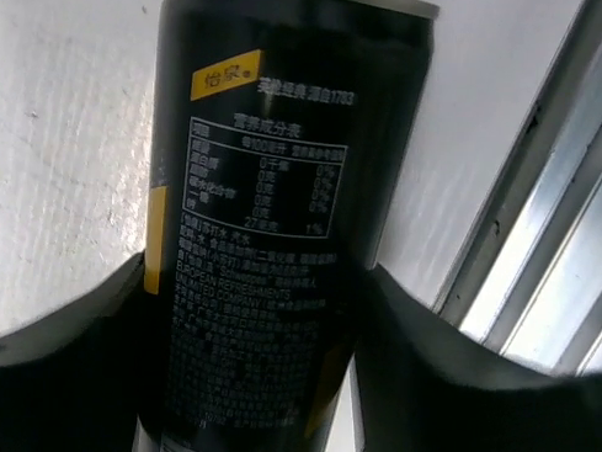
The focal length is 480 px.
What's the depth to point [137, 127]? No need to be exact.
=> 0.14 m
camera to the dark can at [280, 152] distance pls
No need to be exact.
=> 0.08 m
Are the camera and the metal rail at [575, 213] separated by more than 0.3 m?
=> nope
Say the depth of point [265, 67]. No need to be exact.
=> 0.08 m
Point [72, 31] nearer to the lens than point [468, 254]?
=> yep
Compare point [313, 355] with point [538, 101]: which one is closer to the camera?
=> point [313, 355]
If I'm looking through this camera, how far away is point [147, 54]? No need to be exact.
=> 0.13 m
